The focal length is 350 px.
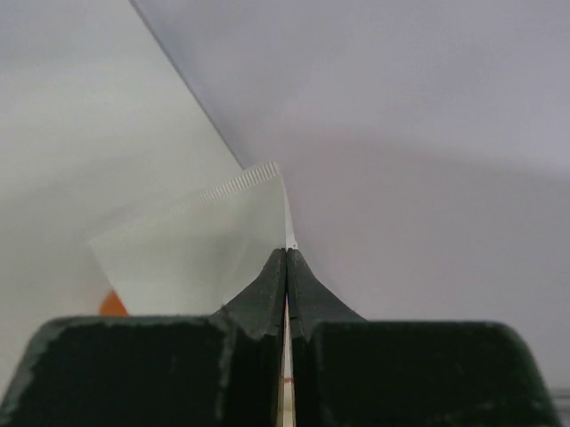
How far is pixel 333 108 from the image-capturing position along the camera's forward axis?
0.580m

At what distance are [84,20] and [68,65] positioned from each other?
4.23 inches

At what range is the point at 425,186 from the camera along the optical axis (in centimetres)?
56.2

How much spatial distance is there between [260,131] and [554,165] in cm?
46.9

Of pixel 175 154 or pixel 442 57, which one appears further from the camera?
pixel 175 154

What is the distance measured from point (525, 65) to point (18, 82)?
655 mm

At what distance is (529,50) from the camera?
1.420ft

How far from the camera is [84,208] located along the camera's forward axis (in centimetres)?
44.7

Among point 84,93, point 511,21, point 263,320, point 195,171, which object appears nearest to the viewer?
point 263,320

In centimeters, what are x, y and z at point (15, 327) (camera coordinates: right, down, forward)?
(-28.0, 11.5, 35.3)

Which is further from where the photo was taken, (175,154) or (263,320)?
(175,154)

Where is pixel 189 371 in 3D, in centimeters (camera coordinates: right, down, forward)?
(-0.9, 1.4, 3.1)

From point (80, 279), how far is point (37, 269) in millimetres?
45

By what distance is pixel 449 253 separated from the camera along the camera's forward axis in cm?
59.0

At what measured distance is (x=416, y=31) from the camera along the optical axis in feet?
1.575

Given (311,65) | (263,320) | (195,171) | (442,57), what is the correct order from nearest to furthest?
1. (263,320)
2. (442,57)
3. (311,65)
4. (195,171)

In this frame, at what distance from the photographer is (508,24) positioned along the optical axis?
432 mm

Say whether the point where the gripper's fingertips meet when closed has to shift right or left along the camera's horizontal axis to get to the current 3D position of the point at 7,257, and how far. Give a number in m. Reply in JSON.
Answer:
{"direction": "left", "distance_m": 0.301}

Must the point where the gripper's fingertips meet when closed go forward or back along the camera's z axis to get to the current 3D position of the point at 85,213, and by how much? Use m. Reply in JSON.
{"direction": "forward", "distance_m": 0.296}

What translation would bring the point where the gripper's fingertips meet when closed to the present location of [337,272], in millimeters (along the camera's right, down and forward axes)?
(100, 100, 566)

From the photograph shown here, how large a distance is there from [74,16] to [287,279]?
0.651 meters

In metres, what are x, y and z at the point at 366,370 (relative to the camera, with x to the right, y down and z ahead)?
(0.007, 0.014, 0.031)

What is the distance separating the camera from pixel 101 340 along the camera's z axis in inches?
1.28

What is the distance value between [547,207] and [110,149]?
0.638 metres

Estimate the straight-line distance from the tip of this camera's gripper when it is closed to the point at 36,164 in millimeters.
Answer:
423

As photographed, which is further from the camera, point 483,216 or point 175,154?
point 175,154

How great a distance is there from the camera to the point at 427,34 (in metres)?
0.476
